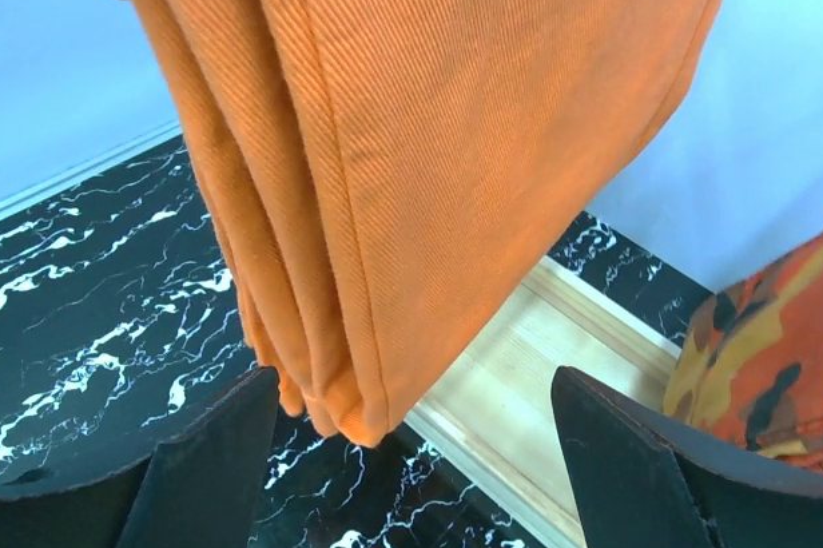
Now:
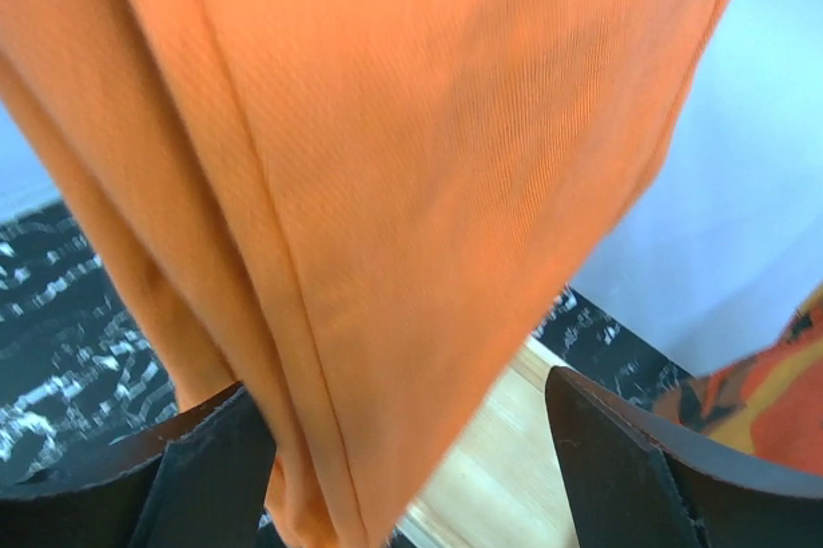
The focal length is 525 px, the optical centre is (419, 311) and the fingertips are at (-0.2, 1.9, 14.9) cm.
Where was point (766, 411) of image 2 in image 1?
[797, 296]
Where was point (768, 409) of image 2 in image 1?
[800, 294]
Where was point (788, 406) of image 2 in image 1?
[820, 287]
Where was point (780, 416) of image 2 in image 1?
[811, 297]
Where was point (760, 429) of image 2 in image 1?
[791, 314]
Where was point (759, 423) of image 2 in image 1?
[790, 308]
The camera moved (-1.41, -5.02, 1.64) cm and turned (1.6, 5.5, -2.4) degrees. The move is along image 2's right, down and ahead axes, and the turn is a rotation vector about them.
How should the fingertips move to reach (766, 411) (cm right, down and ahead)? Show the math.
Match in image 1: (797, 296)
Lens distortion: small
With the camera's turn undone = (797, 296) rotated by (-1.6, -5.5, 2.4) degrees = (725, 325)
Parallax in y = 325 - 411 = -86 px
Pixels from centre = 325 - 311 = 14 px
Depth = (focal length * move down - pixels from centre * move ahead) / parallax = (525 * (-5.02) - 14 * 1.64) / (-86) = (-2635.5 - 22.96) / (-86) = -2658.46 / (-86) = 30.9 cm
Right of the camera ≈ 20.7 cm
Down from the camera ≈ 5.9 cm
From the fingertips = (right, down, depth) - fingertips = (20.7, 5.9, 30.9) - (-0.2, 1.9, 14.9) = (20.9, 4.0, 16.0) cm
Between the fingers? no
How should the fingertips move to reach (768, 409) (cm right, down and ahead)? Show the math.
Match in image 1: (800, 294)
Lens distortion: small
With the camera's turn undone = (800, 294) rotated by (-1.6, -5.5, 2.4) degrees = (728, 323)
Parallax in y = 323 - 409 = -86 px
Pixels from centre = 323 - 311 = 12 px
Depth = (focal length * move down - pixels from centre * move ahead) / parallax = (525 * (-5.02) - 12 * 1.64) / (-86) = (-2635.5 - 19.68) / (-86) = -2655.18 / (-86) = 30.9 cm
Right of the camera ≈ 20.9 cm
Down from the camera ≈ 5.8 cm
From the fingertips = (right, down, depth) - fingertips = (20.9, 5.8, 30.9) - (-0.2, 1.9, 14.9) = (21.1, 3.9, 16.0) cm
Between the fingers? no
